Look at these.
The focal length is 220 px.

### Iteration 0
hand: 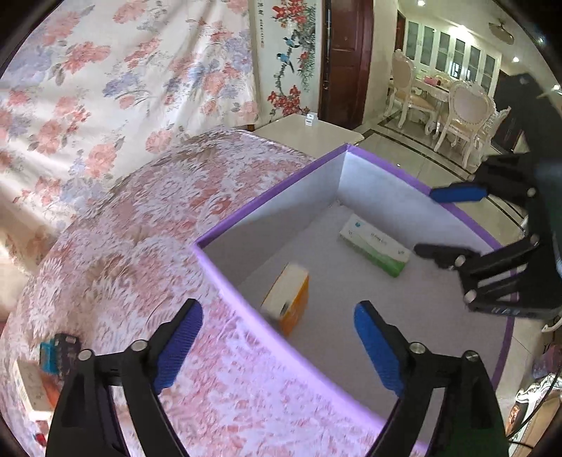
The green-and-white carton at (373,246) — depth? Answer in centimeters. Around 27.5 centimetres
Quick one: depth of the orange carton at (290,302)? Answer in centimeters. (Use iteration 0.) Around 17.6 centimetres
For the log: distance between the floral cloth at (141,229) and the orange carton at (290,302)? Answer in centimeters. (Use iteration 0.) Around 31.4 centimetres

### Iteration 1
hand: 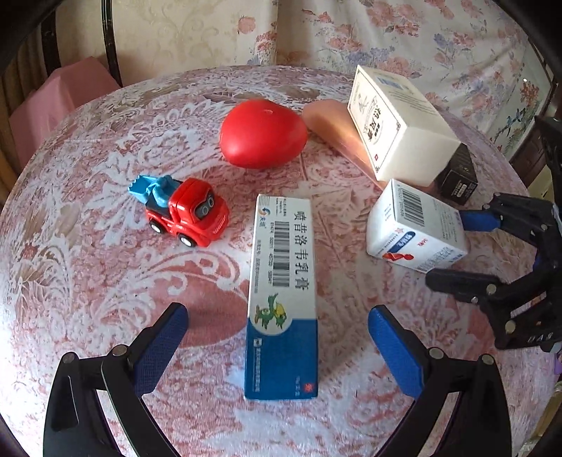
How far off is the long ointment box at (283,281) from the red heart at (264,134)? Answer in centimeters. Around 9.9 centimetres
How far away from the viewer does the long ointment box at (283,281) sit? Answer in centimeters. Around 10.1 centimetres
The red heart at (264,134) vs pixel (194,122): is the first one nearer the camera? Yes

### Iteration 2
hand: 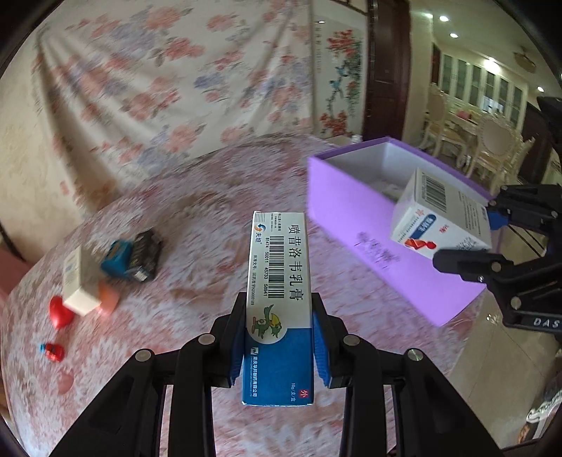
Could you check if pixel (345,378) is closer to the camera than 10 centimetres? Yes

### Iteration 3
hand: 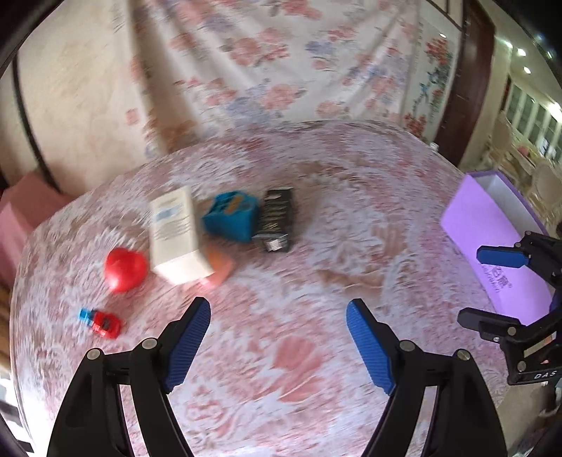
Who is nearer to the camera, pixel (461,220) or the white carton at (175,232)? The white carton at (175,232)
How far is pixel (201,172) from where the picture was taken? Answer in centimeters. Around 40.2 centimetres
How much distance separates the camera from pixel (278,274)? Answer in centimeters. Around 26.5 centimetres
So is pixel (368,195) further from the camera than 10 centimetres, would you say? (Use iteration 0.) Yes
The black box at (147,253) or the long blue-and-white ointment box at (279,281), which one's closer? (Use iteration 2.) The long blue-and-white ointment box
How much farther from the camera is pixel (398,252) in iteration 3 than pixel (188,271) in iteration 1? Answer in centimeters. 15.6 centimetres
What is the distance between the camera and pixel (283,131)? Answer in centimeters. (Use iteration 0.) Around 98.9 centimetres
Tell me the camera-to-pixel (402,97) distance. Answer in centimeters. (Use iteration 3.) Around 79.6 centimetres
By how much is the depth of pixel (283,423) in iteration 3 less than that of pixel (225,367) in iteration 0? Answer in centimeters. 5.2 centimetres
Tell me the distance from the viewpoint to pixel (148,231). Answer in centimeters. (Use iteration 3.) Around 31.1 centimetres
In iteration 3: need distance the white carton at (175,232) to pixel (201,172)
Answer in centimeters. Around 24.5 centimetres
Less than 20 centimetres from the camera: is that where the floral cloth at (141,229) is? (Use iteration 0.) No
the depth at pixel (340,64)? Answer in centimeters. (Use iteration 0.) Around 127.2 centimetres
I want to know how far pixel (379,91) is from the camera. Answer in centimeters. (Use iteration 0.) Around 198.0 centimetres
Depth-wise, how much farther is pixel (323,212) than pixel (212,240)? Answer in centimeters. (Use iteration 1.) Around 2.5 centimetres
